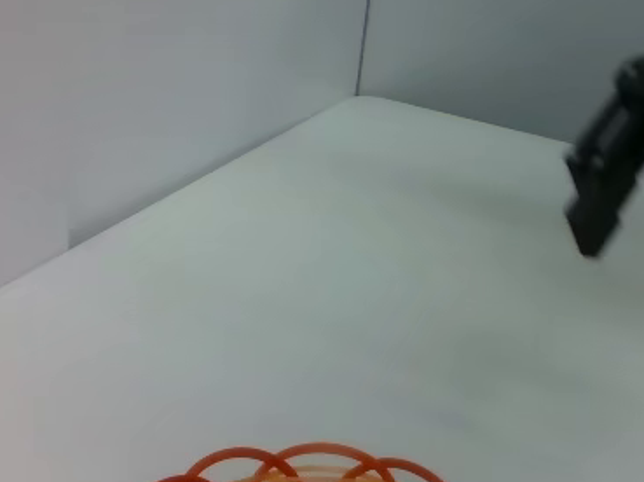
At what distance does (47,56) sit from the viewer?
54.6 cm

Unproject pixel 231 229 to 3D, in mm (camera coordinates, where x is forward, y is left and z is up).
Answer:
(649, 55, 7)

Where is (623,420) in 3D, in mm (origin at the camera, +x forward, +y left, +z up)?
(499, -142, -84)

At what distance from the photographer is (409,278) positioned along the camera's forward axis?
61.0cm

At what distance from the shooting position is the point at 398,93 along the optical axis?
0.92 metres

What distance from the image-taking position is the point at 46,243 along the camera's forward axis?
1.937 feet

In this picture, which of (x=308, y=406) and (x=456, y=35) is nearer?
(x=308, y=406)

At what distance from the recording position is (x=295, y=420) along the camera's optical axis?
0.48 meters

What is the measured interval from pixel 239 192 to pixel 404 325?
0.615 feet

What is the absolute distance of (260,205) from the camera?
686 millimetres

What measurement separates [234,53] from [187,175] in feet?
0.29

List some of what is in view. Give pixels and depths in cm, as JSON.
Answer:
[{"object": "table", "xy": [388, 240], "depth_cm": 65.3}]

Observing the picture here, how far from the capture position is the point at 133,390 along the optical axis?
0.49 meters

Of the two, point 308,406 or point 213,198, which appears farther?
point 213,198

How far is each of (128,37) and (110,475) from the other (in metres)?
0.27

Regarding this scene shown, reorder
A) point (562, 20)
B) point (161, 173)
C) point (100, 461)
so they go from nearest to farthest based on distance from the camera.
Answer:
point (100, 461), point (161, 173), point (562, 20)

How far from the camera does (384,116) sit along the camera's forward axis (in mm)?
861

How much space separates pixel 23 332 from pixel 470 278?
9.86 inches
